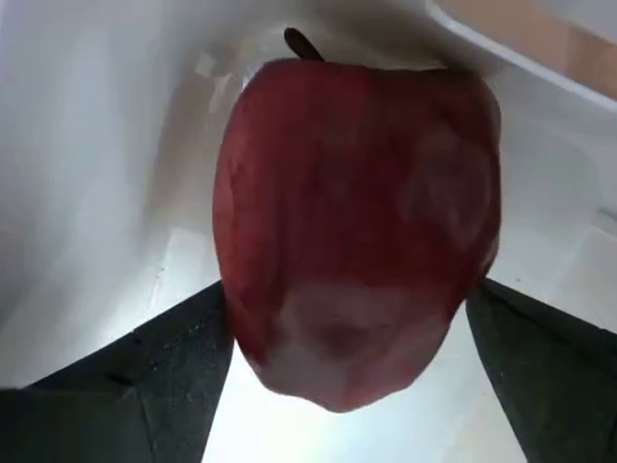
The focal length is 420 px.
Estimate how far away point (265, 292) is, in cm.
8.6
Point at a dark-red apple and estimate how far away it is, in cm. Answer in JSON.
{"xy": [356, 232], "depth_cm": 8.3}
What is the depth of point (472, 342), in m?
0.150
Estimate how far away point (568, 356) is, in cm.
6.9
